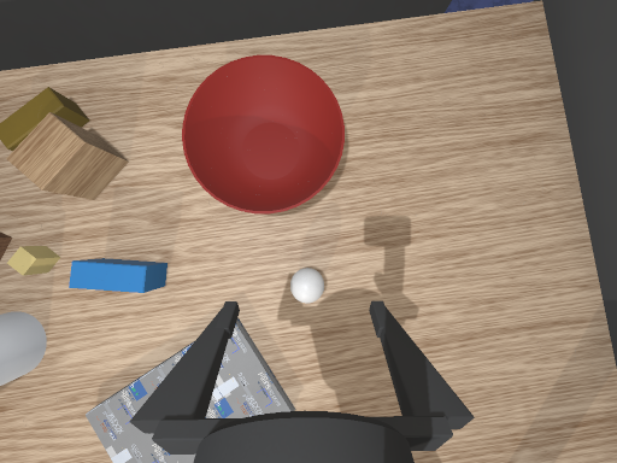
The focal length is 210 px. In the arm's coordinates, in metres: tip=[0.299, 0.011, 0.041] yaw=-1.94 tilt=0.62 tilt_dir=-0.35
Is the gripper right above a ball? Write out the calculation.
Ball: at (307, 285)
Going straight down, the gripper lands at: (305, 275)
Gap right in the picture ≈ 0.003 m
Gap up in the picture ≈ -0.010 m
Picture right, in the arm's axes = (cos(yaw), sin(yaw)) = (cos(-1.94), sin(-1.94)) = (-0.361, -0.933)
Picture up, in the arm's axes = (-sin(yaw), cos(yaw)) = (0.933, -0.361)
Move = gap right × picture right + gap up × picture up = 0.003 × (-0.361, -0.933) + (-0.010) × (0.933, -0.361) = (-0.010, 0.001) m
Target = tip + move = (0.299, 0.011) + (-0.010, 0.001) = (0.289, 0.012) m
Distance to move = √((-0.010)² + 0.001²) = 0.010 m
Lined up (within 0.02 m)? 0.010 < 0.02, so yes
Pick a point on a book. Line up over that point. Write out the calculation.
Book: at (230, 398)
Going straight down, the gripper lands at: (305, 275)
Gap right in the picture ≈ -0.094 m
Gap up in the picture ≈ -0.157 m
Picture right, in the arm's axes = (cos(yaw), sin(yaw)) = (cos(-1.94), sin(-1.94)) = (-0.361, -0.933)
Picture up, in the arm's axes = (-sin(yaw), cos(yaw)) = (0.933, -0.361)
Move = gap right × picture right + gap up × picture up = -0.094 × (-0.361, -0.933) + (-0.157) × (0.933, -0.361) = (-0.113, 0.144) m
Target = tip + move = (0.299, 0.011) + (-0.113, 0.144) = (0.186, 0.155) m
Distance to move = √((-0.113)² + 0.144²) = 0.183 m
Lined up before the move (within 0.02 m)? 0.183 ≥ 0.02, so no
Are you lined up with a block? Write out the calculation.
Block: at (118, 275)
Going straight down, the gripper lands at: (305, 275)
Gap right in the picture ≈ -0.217 m
Gap up in the picture ≈ -0.001 m
Picture right, in the arm's axes = (cos(yaw), sin(yaw)) = (cos(-1.94), sin(-1.94)) = (-0.361, -0.933)
Picture up, in the arm's axes = (-sin(yaw), cos(yaw)) = (0.933, -0.361)
Move = gap right × picture right + gap up × picture up = -0.217 × (-0.361, -0.933) + (-0.001) × (0.933, -0.361) = (0.077, 0.203) m
Target = tip + move = (0.299, 0.011) + (0.077, 0.203) = (0.376, 0.214) m
Distance to move = √(0.077² + 0.203²) = 0.217 m
Lined up (within 0.02 m)? 0.217 ≥ 0.02, so no
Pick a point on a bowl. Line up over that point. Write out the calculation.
Bowl: at (263, 134)
Going straight down, the gripper lands at: (305, 275)
Gap right in the picture ≈ -0.060 m
Gap up in the picture ≈ 0.187 m
Picture right, in the arm's axes = (cos(yaw), sin(yaw)) = (cos(-1.94), sin(-1.94)) = (-0.361, -0.933)
Picture up, in the arm's axes = (-sin(yaw), cos(yaw)) = (0.933, -0.361)
Move = gap right × picture right + gap up × picture up = -0.060 × (-0.361, -0.933) + 0.187 × (0.933, -0.361) = (0.196, -0.012) m
Target = tip + move = (0.299, 0.011) + (0.196, -0.012) = (0.495, -0.001) m
Distance to move = √(0.196² + (-0.012)²) = 0.196 m
Lined up before the move (within 0.02 m)? 0.196 ≥ 0.02, so no
